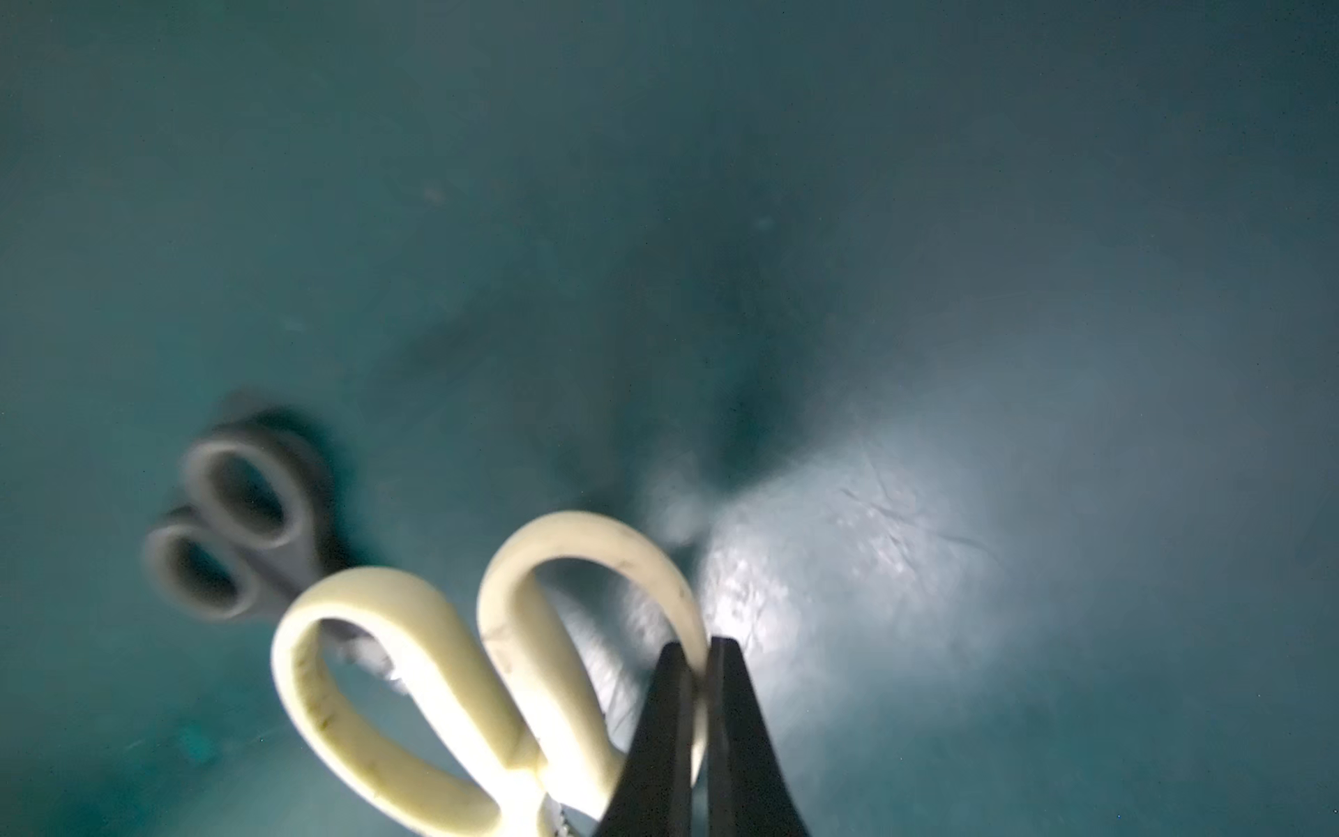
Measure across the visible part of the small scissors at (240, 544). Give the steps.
Actual size ≈ 5.4 cm
Edge pixels: (220, 426), (253, 618)
Size in pixels = √((253 - 220)² + (618 - 426)²) = 195 px
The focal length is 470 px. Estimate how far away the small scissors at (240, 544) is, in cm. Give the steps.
Distance from the camera = focal length × actual size / size in pixels = 470 × 5.4 / 195 = 13.0 cm
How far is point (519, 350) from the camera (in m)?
0.118
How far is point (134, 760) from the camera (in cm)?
17.0
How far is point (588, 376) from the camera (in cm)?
11.8
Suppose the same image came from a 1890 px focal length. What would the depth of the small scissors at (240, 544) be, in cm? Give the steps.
Distance from the camera = focal length × actual size / size in pixels = 1890 × 5.4 / 195 = 52.3 cm
